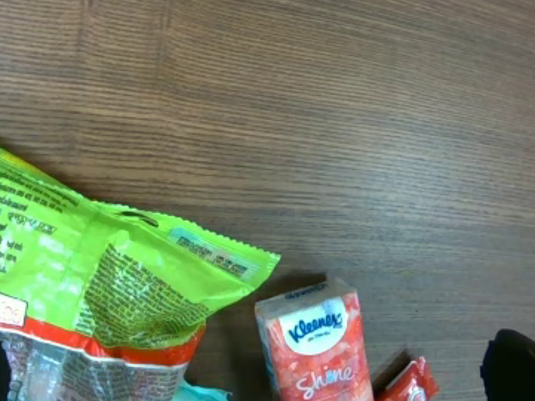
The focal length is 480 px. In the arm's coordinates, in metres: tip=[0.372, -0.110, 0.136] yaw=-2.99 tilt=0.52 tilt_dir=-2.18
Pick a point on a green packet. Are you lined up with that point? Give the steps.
Green packet: at (94, 275)
Spot straight below the gripper: (147, 246)
Offset right in the picture: about -0.022 m
Offset up in the picture: about -0.009 m
Picture right, in the arm's axes = (cos(yaw), sin(yaw)) = (cos(-2.99), sin(-2.99)) = (-0.989, -0.151)
Picture up, in the arm's axes = (-sin(yaw), cos(yaw)) = (0.151, -0.989)
Move = offset right * picture right + offset up * picture up = -0.022 * (-0.989, -0.151) + (-0.009) * (0.151, -0.989) = (0.020, 0.012) m
Target = tip + move = (0.372, -0.110) + (0.020, 0.012) = (0.392, -0.098) m
Length of the move = sqrt(0.020^2 + 0.012^2) = 0.023 m
Lined up (within 0.02 m)? 0.023 >= 0.02, so no
